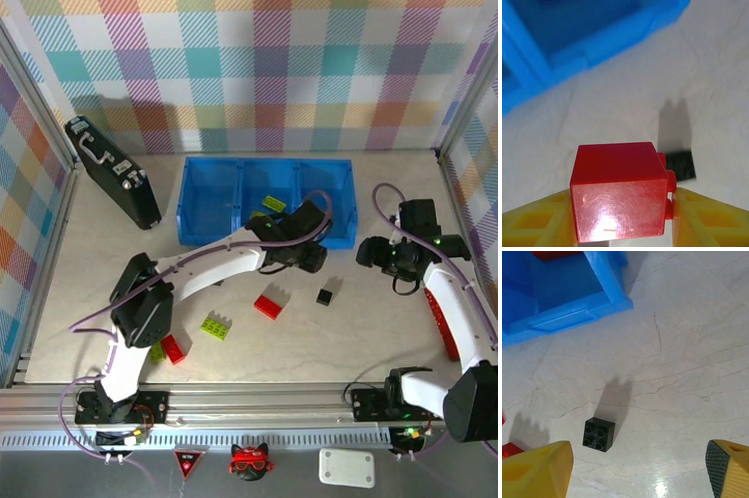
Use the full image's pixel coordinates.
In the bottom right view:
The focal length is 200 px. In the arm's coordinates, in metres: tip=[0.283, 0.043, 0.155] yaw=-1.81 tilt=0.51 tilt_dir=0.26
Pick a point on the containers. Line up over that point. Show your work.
Containers: pixel (603, 305)
Spot straight below the gripper: (672, 403)
Error right in the picture ≈ -0.056 m
Error up in the picture ≈ 0.100 m
Picture right, in the arm's axes = (cos(yaw), sin(yaw)) = (cos(-1.81), sin(-1.81)) = (-0.237, -0.972)
Picture up, in the arm's axes = (-sin(yaw), cos(yaw)) = (0.972, -0.237)
Move = error right · picture right + error up · picture up = -0.056 · (-0.237, -0.972) + 0.100 · (0.972, -0.237) = (0.110, 0.031) m
Goal = tip + move = (0.283, 0.043) + (0.110, 0.031) = (0.393, 0.074) m
Length of the move = √(0.110² + 0.031²) = 0.114 m
Lined up before the move (within 0.02 m)? 0.114 ≥ 0.02, so no
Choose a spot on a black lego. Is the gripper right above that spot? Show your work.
Black lego: pixel (599, 434)
Spot straight below the gripper: (672, 403)
Error right in the picture ≈ -0.083 m
Error up in the picture ≈ -0.037 m
Picture right, in the arm's axes = (cos(yaw), sin(yaw)) = (cos(-1.81), sin(-1.81)) = (-0.237, -0.972)
Picture up, in the arm's axes = (-sin(yaw), cos(yaw)) = (0.972, -0.237)
Move = error right · picture right + error up · picture up = -0.083 · (-0.237, -0.972) + (-0.037) · (0.972, -0.237) = (-0.016, 0.089) m
Goal = tip + move = (0.283, 0.043) + (-0.016, 0.089) = (0.267, 0.132) m
Length of the move = √((-0.016)² + 0.089²) = 0.090 m
Lined up (within 0.02 m)? 0.090 ≥ 0.02, so no
